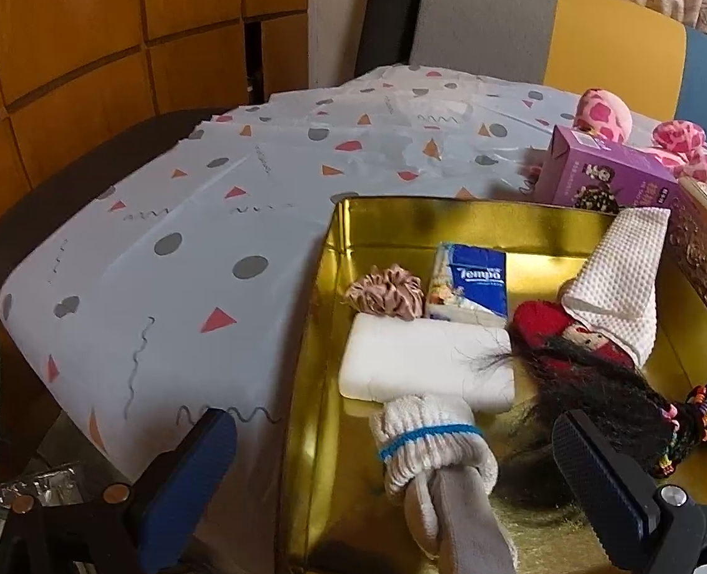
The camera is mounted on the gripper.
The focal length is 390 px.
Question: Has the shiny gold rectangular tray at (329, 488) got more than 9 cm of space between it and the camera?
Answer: Yes.

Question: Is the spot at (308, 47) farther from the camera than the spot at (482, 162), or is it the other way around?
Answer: The spot at (308, 47).

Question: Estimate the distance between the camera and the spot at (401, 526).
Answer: 16.2 cm.

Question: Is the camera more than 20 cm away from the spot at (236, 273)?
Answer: Yes.

